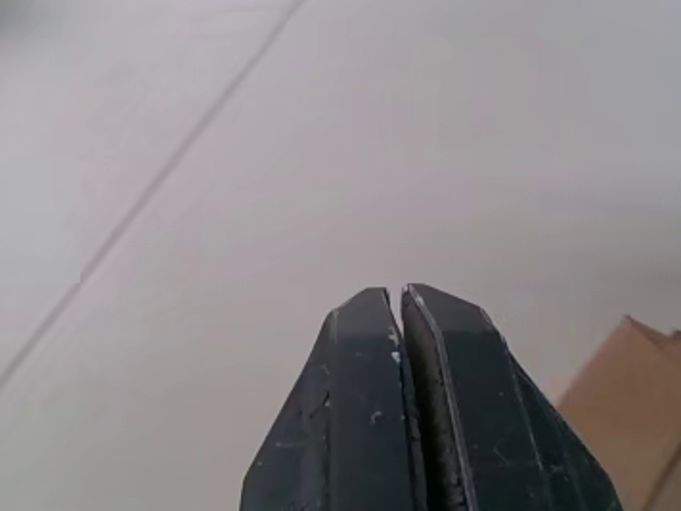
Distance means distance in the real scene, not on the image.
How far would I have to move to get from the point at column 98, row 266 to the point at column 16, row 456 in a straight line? 10.2 centimetres
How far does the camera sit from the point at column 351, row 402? 6.8 centimetres
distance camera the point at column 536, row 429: 6.8 centimetres
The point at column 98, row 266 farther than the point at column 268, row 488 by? 28.6 centimetres
